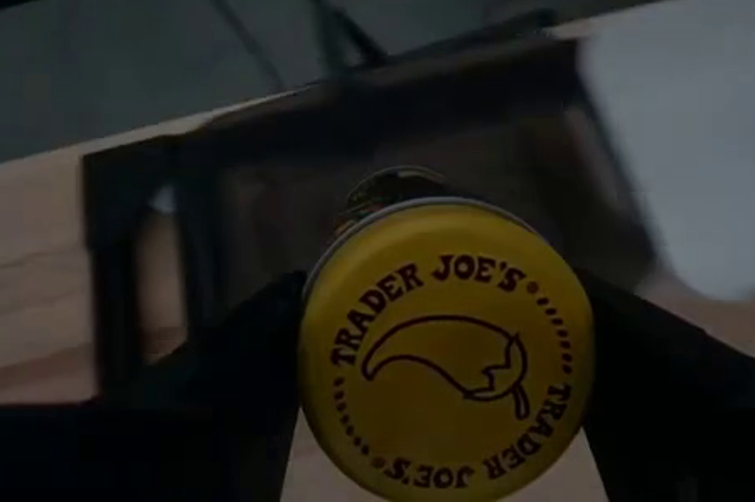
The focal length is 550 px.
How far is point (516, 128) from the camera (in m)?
0.319
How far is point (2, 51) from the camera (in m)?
1.548
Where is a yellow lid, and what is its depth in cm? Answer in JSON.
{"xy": [447, 331], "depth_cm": 8.2}
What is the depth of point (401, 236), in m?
0.081
